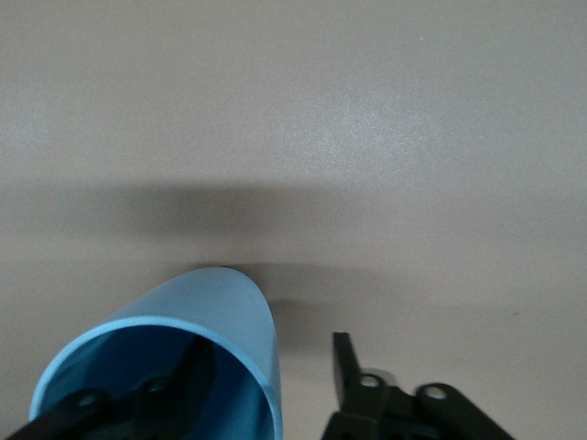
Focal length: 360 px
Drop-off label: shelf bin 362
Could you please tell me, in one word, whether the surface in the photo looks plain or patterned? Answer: Plain
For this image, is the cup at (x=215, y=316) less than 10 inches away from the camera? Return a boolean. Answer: True
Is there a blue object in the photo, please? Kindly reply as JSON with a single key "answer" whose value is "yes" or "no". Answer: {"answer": "yes"}
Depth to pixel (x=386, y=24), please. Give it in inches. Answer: Around 7.3 inches
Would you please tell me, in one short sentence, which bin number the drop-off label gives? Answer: The drop-off label gives bin number 362.
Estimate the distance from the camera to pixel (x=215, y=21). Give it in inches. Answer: Around 7.2 inches
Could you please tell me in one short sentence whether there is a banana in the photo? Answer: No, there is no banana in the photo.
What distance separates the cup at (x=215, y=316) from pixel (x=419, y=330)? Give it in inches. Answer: Around 5.2 inches
